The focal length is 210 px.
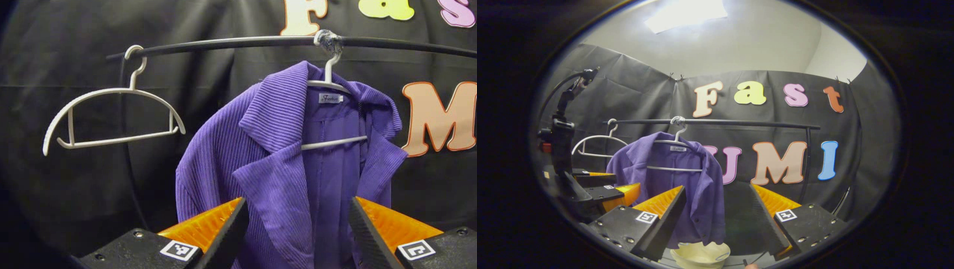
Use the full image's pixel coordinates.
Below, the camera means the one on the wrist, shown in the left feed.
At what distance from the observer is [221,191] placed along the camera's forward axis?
0.196 m

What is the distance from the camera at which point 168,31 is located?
1.920ft

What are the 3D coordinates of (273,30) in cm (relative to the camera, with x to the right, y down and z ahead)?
(12.2, -48.2, 74.9)

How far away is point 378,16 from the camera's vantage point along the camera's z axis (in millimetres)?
526

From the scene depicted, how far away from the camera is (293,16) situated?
27.39 inches

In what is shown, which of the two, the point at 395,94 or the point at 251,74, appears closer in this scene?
the point at 395,94

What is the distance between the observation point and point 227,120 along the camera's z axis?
0.190 meters

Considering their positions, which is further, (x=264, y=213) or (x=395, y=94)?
(x=395, y=94)

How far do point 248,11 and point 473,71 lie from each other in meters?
1.003

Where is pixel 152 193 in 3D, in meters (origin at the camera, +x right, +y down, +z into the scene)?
(-0.272, 0.206, 0.579)

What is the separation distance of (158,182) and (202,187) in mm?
480

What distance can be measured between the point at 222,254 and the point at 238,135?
12.5cm

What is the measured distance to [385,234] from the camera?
77 millimetres

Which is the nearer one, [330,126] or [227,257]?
[227,257]

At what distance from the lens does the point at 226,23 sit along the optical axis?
816 millimetres

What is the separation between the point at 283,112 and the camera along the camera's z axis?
0.191 meters

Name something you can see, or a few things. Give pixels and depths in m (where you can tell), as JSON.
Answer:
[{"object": "purple shirt", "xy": [287, 186], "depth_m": 0.176}, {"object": "empty hanger", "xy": [112, 117]}, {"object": "rail", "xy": [248, 44], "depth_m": 0.286}]

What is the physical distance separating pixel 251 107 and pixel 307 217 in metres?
0.131
